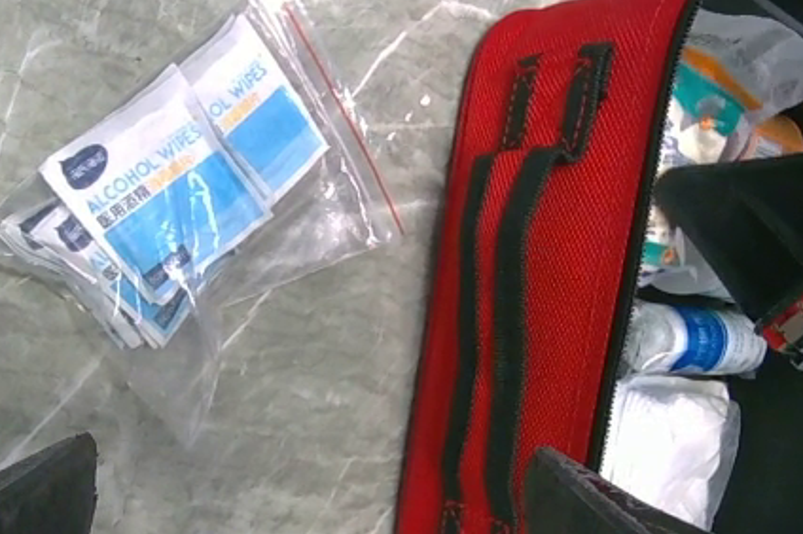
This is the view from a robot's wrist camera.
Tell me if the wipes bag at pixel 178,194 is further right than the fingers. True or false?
False

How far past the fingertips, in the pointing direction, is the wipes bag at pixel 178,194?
About 9.0 cm

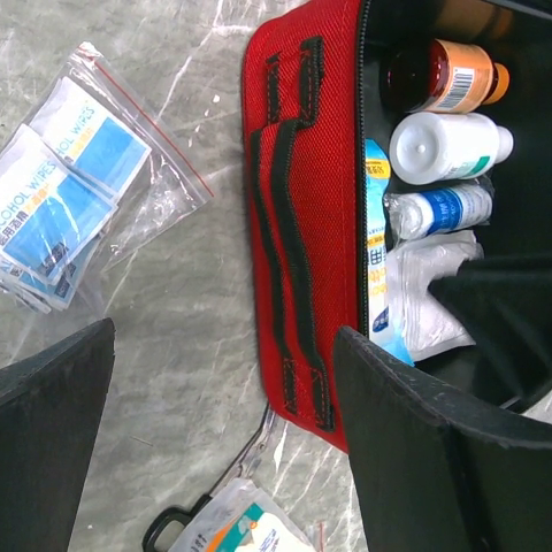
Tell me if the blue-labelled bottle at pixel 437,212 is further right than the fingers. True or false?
True

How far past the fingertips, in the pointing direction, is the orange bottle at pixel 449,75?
About 18.7 cm

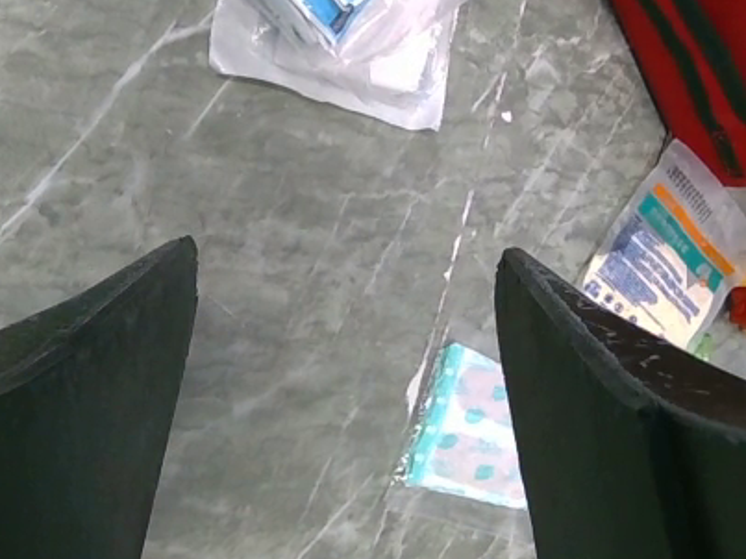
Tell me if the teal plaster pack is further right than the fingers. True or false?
True

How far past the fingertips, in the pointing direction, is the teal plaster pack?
About 4.7 cm

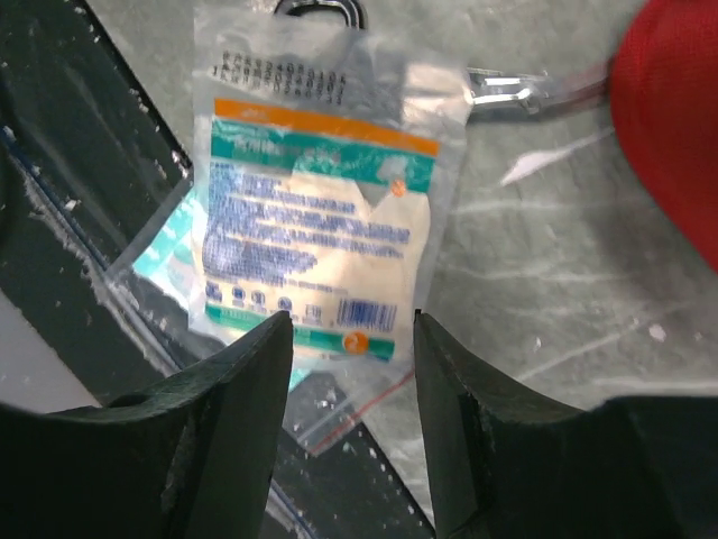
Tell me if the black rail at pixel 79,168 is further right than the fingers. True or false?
False

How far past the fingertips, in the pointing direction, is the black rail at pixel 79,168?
About 6.5 cm

